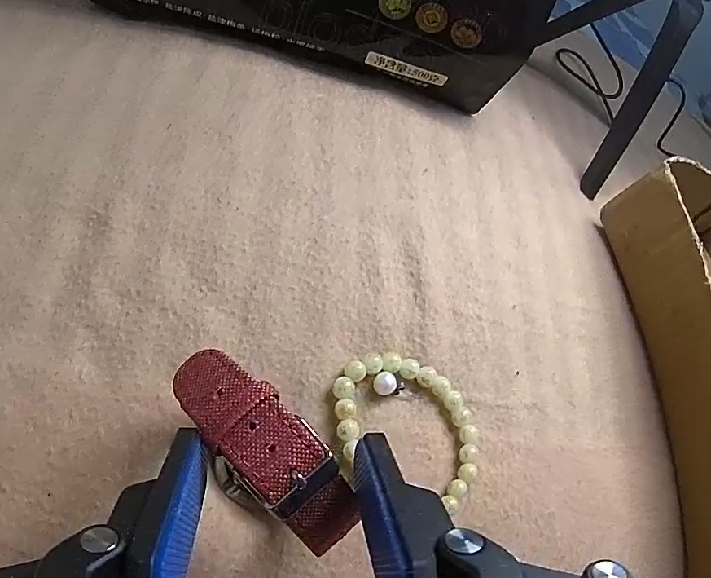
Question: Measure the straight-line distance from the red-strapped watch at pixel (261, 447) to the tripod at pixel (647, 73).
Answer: Approx. 31.6 cm.

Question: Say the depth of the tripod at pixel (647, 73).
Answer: Approx. 26.4 cm.

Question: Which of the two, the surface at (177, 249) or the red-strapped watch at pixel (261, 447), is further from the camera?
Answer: The surface at (177, 249).

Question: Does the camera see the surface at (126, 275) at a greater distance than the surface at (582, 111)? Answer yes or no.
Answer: No.

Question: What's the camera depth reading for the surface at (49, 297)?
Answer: Approx. 14.7 cm.

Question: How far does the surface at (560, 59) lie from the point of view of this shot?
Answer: Approx. 38.5 cm.

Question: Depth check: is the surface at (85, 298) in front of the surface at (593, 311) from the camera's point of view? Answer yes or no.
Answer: Yes.

